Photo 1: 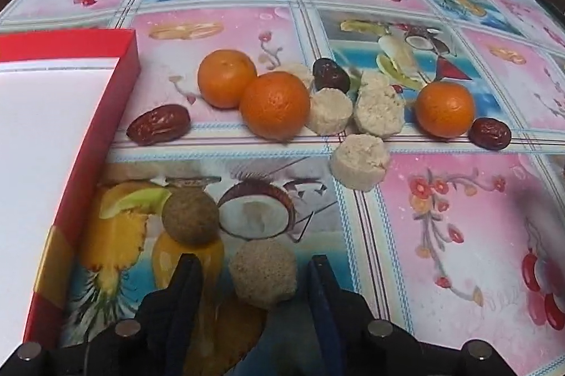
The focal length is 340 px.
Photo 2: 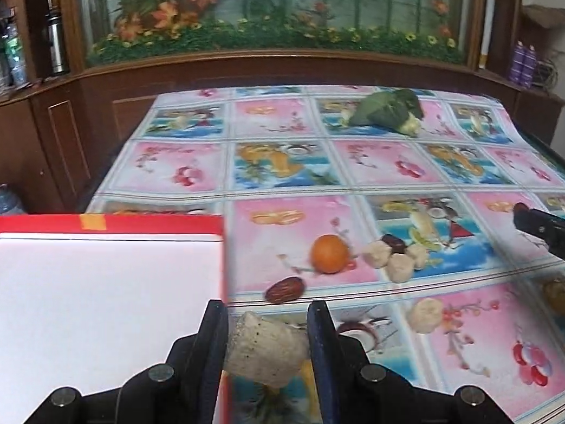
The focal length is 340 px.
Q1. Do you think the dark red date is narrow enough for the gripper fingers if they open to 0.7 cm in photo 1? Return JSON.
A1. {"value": false}

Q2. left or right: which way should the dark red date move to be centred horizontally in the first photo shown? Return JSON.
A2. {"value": "right"}

